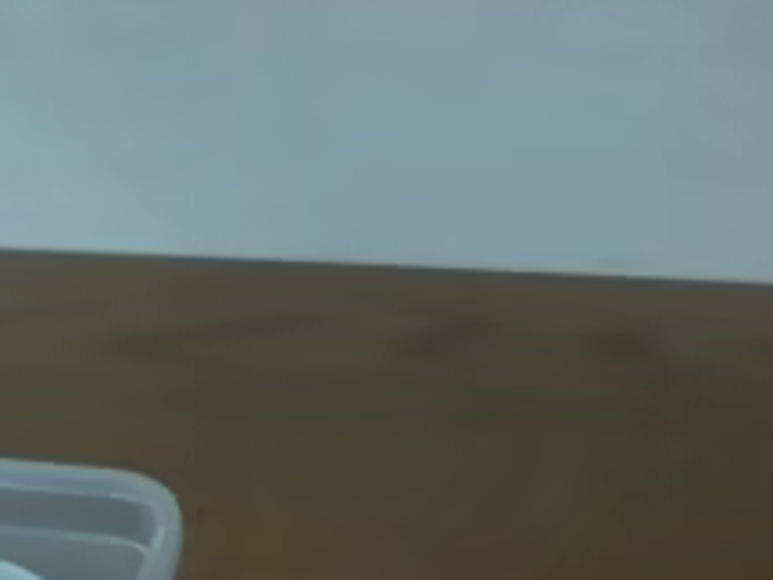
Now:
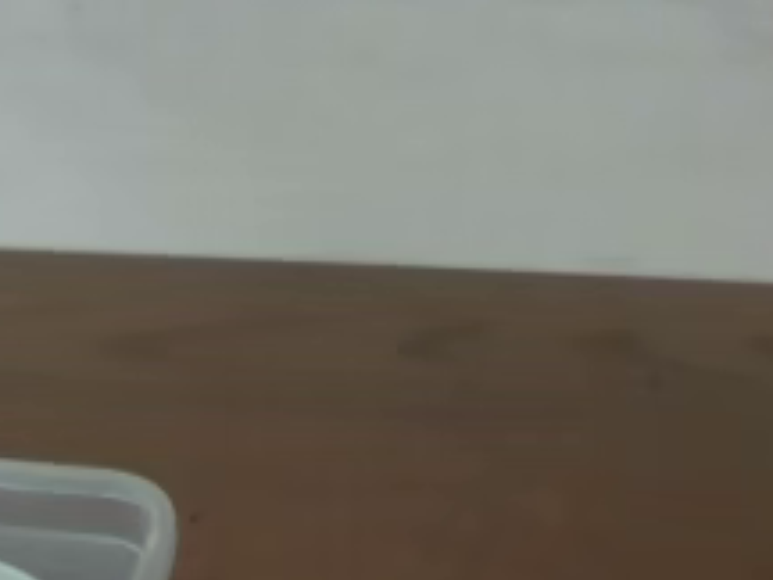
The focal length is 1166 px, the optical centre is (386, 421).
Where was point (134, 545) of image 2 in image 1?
[140, 546]
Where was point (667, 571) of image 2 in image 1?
[672, 572]
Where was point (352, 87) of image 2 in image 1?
[356, 87]
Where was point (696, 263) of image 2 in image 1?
[699, 264]
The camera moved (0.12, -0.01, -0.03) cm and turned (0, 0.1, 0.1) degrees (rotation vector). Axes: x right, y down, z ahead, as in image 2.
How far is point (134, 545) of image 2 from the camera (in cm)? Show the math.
Same point in image 1: (140, 546)
Lens distortion: small
With the camera's turn undone = (140, 546) rotated by (0, -0.1, -0.1) degrees = (138, 546)
Disparity in x = 138 − 134 = 4 px, too small to triangulate
Estimated depth ≈ 25.8 cm
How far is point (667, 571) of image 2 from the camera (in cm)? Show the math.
Same point in image 1: (672, 572)
Lens distortion: small
With the camera's turn undone = (672, 572) rotated by (0, -0.1, -0.1) degrees = (670, 571)
Disparity in x = 670 − 667 = 3 px, too small to triangulate
Estimated depth ≈ 39.8 cm
